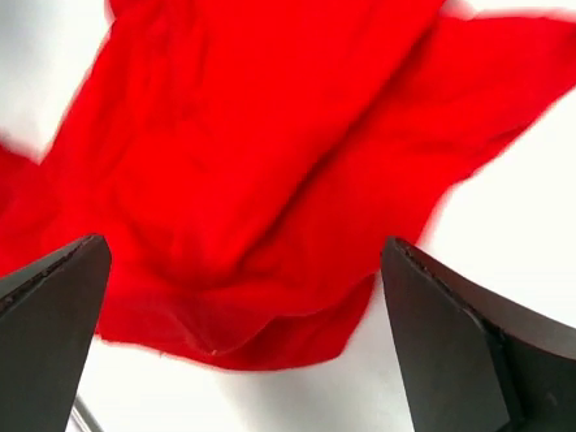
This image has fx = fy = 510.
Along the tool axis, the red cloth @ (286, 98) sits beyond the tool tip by 72 mm.
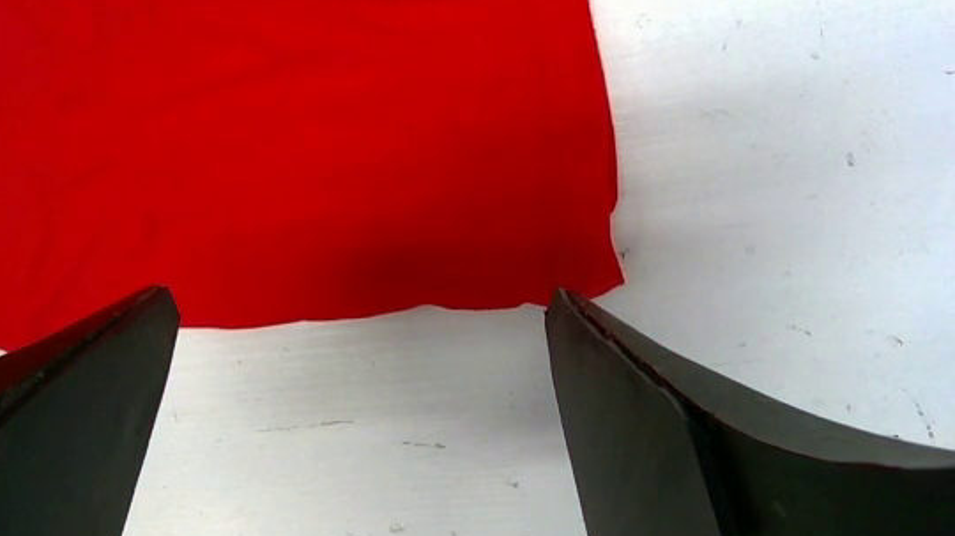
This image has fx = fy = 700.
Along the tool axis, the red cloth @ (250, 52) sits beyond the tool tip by 107 mm.
